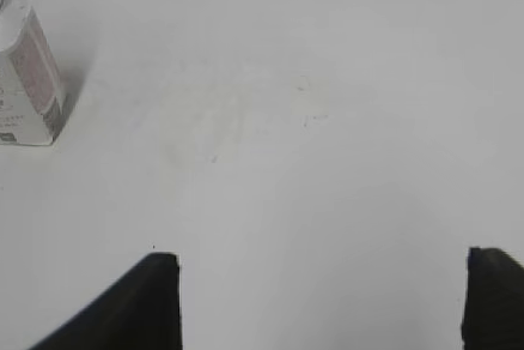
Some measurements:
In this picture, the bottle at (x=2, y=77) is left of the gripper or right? Left
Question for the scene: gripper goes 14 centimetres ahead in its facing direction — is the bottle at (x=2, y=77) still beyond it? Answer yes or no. Yes
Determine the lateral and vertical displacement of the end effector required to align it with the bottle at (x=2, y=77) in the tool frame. Left: 19.8 centimetres; down: 2.8 centimetres
